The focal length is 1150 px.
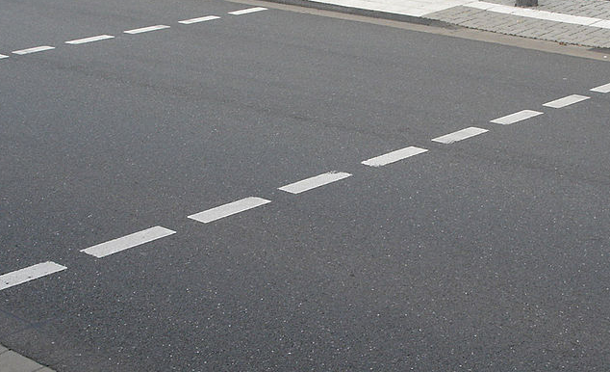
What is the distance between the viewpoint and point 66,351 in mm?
6009

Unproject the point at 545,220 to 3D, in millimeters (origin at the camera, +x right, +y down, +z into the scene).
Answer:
(1622, 231, 7680)

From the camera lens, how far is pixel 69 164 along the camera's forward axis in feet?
29.3

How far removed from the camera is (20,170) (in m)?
8.79

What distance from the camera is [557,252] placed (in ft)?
23.4

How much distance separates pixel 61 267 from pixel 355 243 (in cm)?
183

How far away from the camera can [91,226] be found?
766 cm

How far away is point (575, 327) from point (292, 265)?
1.78 meters

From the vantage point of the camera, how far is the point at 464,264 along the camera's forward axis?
22.8 ft

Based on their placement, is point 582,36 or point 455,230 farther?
point 582,36

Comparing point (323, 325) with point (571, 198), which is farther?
point (571, 198)

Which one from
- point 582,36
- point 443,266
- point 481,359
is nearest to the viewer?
point 481,359

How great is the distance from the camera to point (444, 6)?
1524 centimetres

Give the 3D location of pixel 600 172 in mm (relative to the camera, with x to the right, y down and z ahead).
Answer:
(2264, -107, 8680)

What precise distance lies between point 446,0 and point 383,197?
8.08 metres

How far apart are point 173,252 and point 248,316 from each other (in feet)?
3.45

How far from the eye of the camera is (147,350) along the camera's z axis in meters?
5.99

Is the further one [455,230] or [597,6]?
[597,6]

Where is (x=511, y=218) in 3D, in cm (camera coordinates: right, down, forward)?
(140, 22, 773)

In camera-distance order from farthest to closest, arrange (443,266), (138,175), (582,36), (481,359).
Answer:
(582,36) > (138,175) > (443,266) > (481,359)

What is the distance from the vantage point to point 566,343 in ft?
19.6

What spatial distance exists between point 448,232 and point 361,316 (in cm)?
138

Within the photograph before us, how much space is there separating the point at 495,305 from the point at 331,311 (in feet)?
3.05
